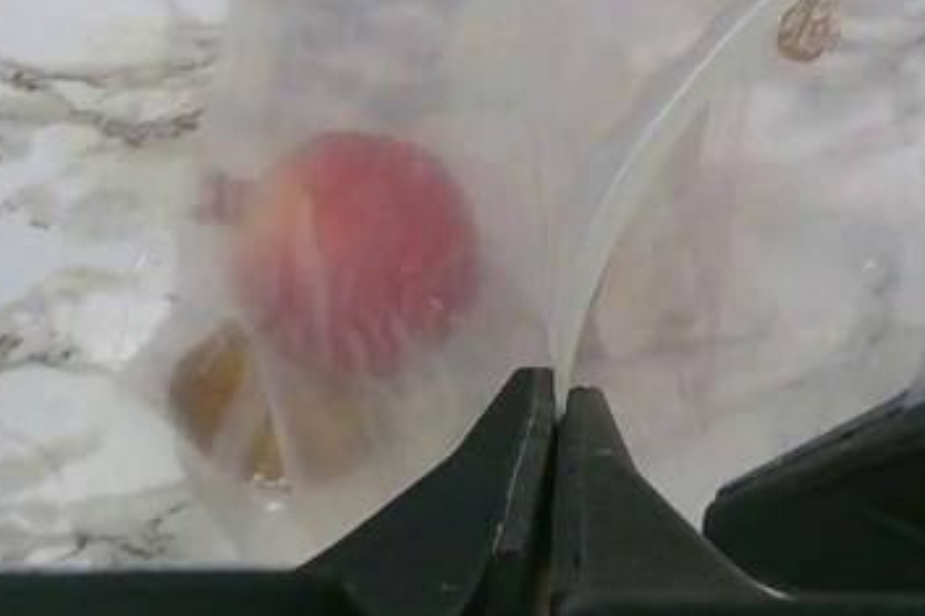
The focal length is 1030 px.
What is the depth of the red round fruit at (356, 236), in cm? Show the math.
True size: about 8.2 cm
Endpoints: (356, 132), (356, 373)
Apparent size = 373 - 132 = 241 px
Depth = focal length * true size / apparent size = 1030 * 8.2 / 241 = 35.0 cm
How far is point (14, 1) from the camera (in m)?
0.374
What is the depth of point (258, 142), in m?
0.367
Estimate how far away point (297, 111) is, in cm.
36.3
